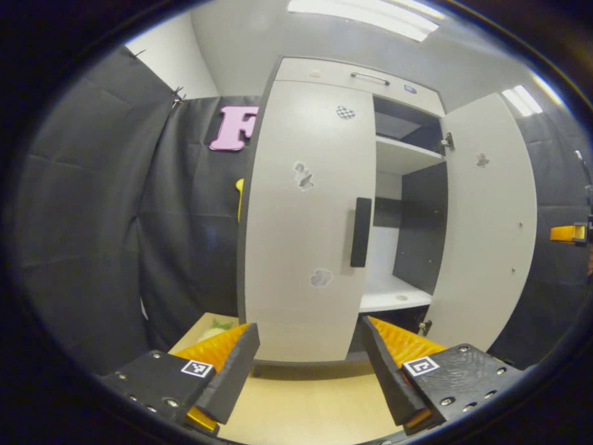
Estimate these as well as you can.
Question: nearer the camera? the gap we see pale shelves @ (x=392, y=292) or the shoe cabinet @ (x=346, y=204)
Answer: The shoe cabinet.

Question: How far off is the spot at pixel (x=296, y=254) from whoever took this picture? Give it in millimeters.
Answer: About 415 mm from the camera.

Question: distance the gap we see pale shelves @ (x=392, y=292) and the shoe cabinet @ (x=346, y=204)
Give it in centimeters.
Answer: I get 39.2 cm.

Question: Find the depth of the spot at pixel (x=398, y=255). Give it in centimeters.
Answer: Its depth is about 73.5 cm.

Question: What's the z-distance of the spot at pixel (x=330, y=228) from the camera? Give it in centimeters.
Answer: Depth: 41.7 cm.

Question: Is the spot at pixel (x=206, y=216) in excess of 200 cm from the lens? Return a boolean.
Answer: false

